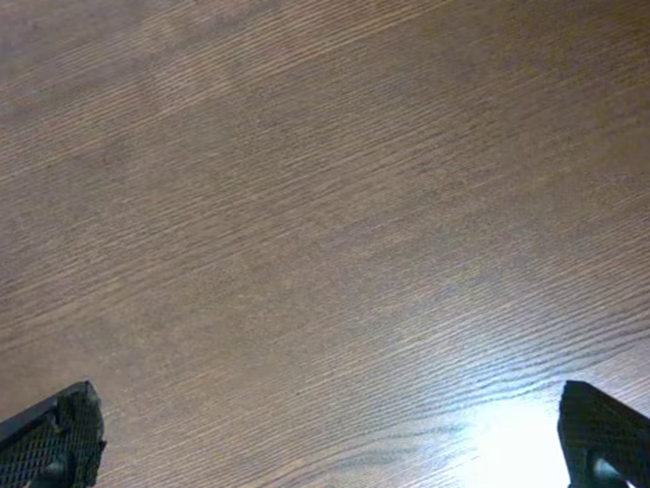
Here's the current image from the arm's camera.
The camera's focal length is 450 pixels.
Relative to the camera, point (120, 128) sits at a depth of 12 in.
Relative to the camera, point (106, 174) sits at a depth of 12 in.
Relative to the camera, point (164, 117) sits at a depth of 12 in.
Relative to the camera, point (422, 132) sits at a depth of 12 in.
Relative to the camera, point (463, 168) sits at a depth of 12 in.
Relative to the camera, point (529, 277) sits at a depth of 12 in.
